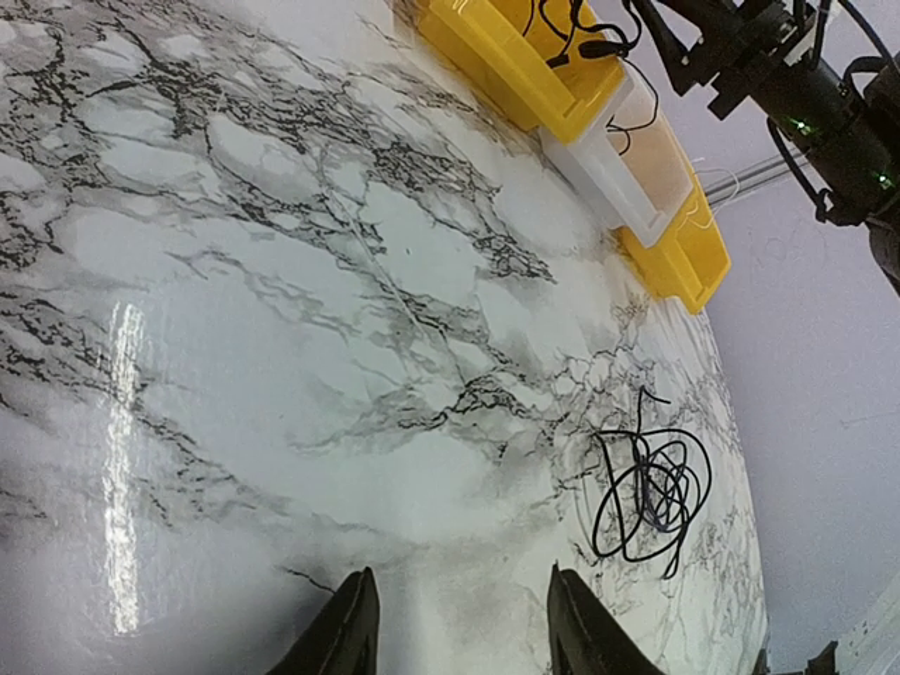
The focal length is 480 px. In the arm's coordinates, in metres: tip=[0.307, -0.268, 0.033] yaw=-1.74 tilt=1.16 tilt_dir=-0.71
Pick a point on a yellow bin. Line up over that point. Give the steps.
Yellow bin: at (476, 34)
Going straight down, the gripper lands at: (383, 589)
Error right in the picture ≈ 0.011 m
Error up in the picture ≈ 0.244 m
Picture right, in the arm's axes = (cos(yaw), sin(yaw)) = (cos(-1.74), sin(-1.74)) = (-0.168, -0.986)
Picture up, in the arm's axes = (-sin(yaw), cos(yaw)) = (0.986, -0.168)
Move = error right × picture right + error up × picture up = 0.011 × (-0.168, -0.986) + 0.244 × (0.986, -0.168) = (0.239, -0.052) m
New position = tip + move = (0.307, -0.268) + (0.239, -0.052) = (0.546, -0.320) m
Distance to move = √(0.239² + (-0.052)²) = 0.245 m
Lined up before the move (within 0.02 m)? 0.245 ≥ 0.02, so no
